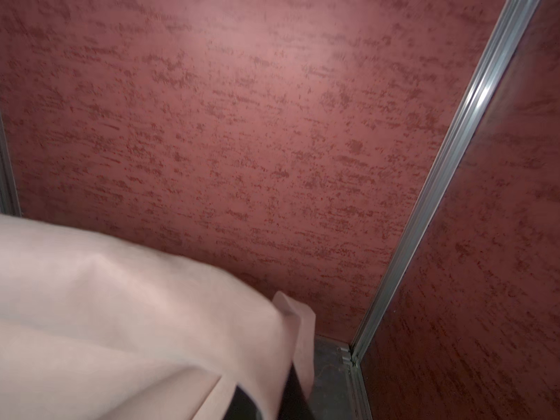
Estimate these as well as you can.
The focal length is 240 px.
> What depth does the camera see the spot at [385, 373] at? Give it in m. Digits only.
0.652
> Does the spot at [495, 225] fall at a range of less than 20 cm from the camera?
no
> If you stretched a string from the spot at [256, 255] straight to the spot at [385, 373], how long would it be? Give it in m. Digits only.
0.445
